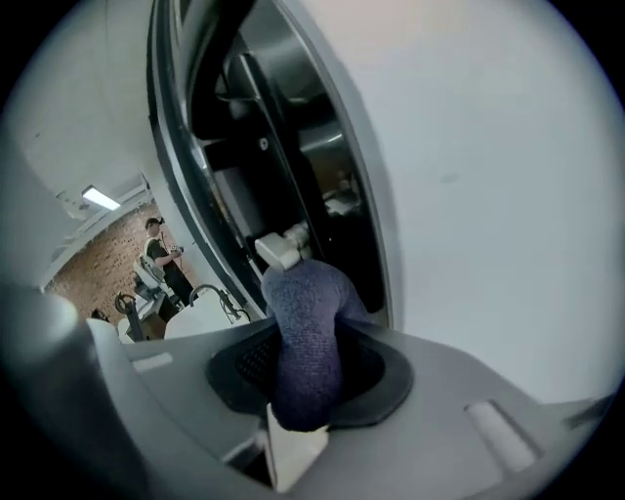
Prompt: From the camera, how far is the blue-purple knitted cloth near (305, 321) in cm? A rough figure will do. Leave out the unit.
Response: 8

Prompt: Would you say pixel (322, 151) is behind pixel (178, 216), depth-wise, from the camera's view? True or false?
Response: false

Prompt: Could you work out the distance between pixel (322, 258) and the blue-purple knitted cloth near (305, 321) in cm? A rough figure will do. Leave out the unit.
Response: 4

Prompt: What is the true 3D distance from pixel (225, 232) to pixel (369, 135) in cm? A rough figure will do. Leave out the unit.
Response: 14

